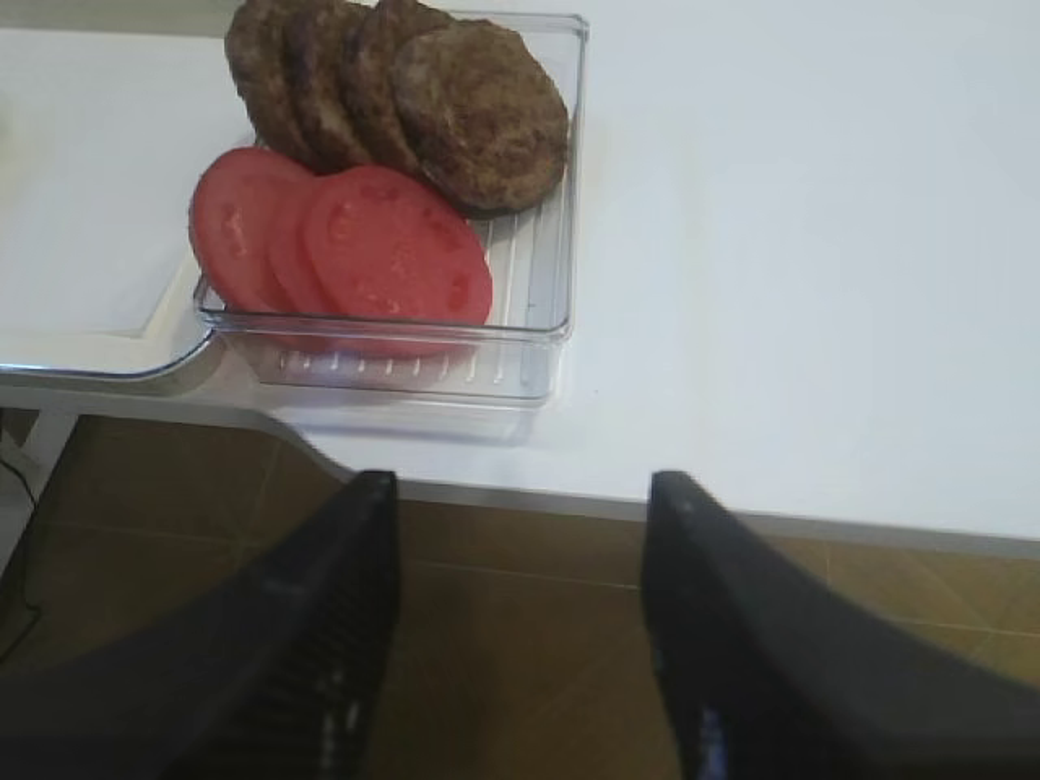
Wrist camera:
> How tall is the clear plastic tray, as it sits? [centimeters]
roughly 5.0cm
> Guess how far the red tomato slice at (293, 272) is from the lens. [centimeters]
roughly 28.9cm
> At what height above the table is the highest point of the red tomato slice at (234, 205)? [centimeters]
roughly 6.7cm
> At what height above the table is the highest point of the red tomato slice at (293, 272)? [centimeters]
roughly 5.2cm
